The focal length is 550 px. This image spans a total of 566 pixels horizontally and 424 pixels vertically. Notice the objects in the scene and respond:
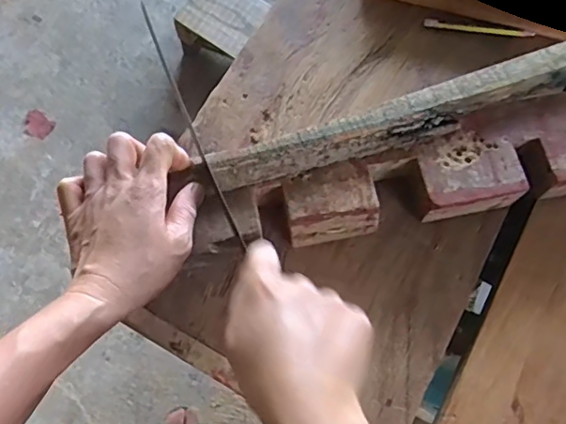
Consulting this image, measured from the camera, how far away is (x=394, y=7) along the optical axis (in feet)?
1.773

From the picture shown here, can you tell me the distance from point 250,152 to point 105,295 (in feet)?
0.509

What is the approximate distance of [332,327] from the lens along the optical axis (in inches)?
13.12

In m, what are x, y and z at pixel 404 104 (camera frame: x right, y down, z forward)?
(0.098, -0.087, 0.445)

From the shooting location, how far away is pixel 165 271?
1.211ft

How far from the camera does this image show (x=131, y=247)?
1.179 feet

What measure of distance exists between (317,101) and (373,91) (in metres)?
0.053

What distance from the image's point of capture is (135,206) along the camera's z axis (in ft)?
1.220

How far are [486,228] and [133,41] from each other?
127.7cm

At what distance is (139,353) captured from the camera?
1247mm

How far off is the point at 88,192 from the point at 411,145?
25.3cm

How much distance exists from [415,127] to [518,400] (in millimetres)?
228

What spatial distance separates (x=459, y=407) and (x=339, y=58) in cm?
32.2

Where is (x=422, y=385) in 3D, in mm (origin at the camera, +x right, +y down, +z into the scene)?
(108, 134, 427)

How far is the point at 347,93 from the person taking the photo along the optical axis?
1.678ft

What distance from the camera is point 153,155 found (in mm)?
388

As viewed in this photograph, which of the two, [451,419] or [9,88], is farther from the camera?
[9,88]

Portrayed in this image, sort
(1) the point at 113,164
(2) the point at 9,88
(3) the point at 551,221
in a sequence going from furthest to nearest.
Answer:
(2) the point at 9,88, (3) the point at 551,221, (1) the point at 113,164

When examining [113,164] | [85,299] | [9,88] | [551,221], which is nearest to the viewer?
[85,299]

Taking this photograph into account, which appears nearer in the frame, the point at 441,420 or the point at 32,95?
the point at 441,420

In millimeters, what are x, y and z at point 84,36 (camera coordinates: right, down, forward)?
(-541, -479, 1501)

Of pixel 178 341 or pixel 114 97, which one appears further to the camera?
pixel 114 97

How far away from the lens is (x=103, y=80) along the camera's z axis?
4.815 ft
